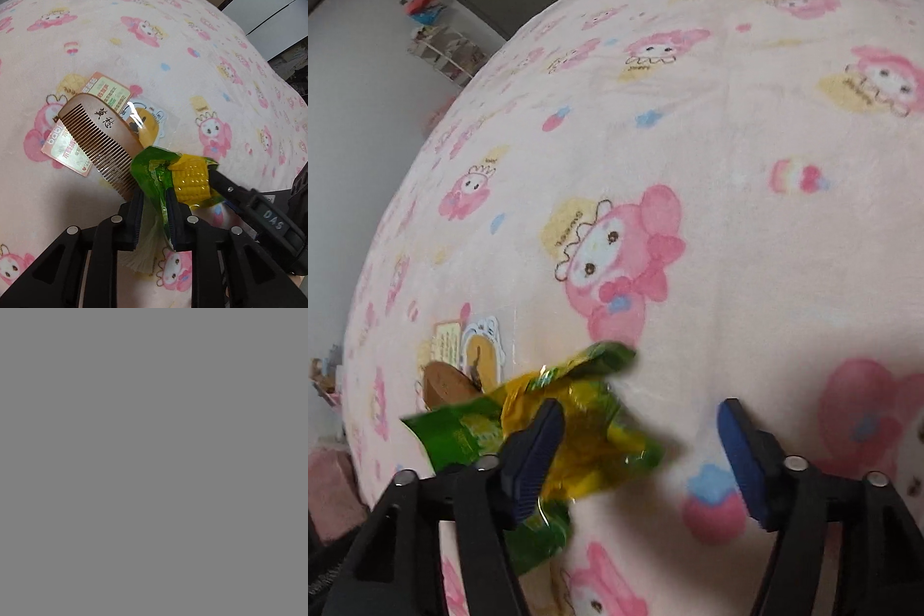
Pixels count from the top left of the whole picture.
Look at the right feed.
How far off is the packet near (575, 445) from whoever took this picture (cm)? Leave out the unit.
11.4

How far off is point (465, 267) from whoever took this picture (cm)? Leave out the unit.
22.8

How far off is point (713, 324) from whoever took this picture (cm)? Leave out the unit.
11.1

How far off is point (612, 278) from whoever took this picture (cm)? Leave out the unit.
14.3

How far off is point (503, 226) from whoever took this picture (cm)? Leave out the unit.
21.4

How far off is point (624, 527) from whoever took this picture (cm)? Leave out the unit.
10.5

